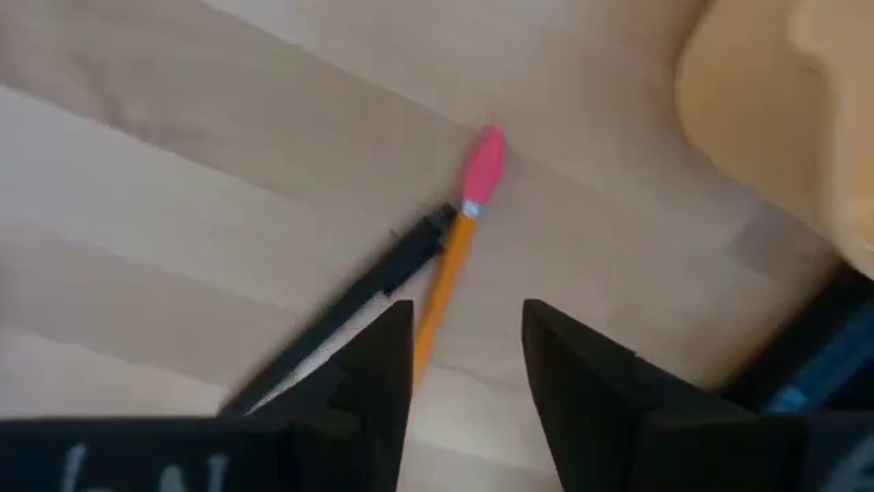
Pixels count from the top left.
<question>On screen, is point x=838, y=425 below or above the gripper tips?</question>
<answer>Below.</answer>
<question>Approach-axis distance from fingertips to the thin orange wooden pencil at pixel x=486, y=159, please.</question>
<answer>Around 5.7 cm.</answer>
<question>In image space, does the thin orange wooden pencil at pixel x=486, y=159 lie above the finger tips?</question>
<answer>Yes.</answer>
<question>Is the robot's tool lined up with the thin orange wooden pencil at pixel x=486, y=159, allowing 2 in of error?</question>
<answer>Yes.</answer>
